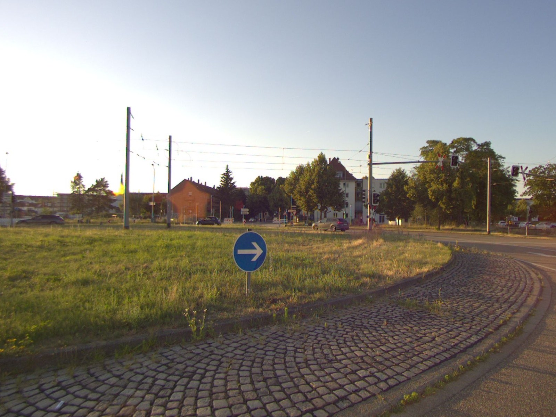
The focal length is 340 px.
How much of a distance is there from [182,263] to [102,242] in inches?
228

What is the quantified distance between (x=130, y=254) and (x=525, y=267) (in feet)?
35.2

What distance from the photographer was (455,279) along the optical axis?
285 inches

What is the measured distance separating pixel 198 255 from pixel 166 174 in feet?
87.9

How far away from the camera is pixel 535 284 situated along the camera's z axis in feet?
23.2

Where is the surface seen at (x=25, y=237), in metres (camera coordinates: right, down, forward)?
(-8.61, 0.96, 11.96)

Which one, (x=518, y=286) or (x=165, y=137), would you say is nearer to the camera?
(x=518, y=286)

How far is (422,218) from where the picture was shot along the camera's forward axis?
224ft

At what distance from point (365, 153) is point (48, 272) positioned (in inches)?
916

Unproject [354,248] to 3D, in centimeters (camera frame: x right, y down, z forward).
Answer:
(280, 139, 1231)

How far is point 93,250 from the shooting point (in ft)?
30.4

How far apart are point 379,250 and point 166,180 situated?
26.5 metres

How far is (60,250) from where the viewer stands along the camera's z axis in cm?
946

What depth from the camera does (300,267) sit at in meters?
7.37

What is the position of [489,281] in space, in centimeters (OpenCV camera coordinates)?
(455, 150, 721)

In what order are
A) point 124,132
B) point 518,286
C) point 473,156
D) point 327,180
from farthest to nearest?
point 327,180
point 473,156
point 124,132
point 518,286

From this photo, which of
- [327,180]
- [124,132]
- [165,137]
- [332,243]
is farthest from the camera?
[327,180]

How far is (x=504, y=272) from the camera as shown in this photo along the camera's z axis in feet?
27.2

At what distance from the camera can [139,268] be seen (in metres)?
6.79

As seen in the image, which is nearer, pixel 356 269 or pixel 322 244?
pixel 356 269

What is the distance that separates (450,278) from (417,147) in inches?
2042

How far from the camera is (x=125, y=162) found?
974 inches

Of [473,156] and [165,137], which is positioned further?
[473,156]
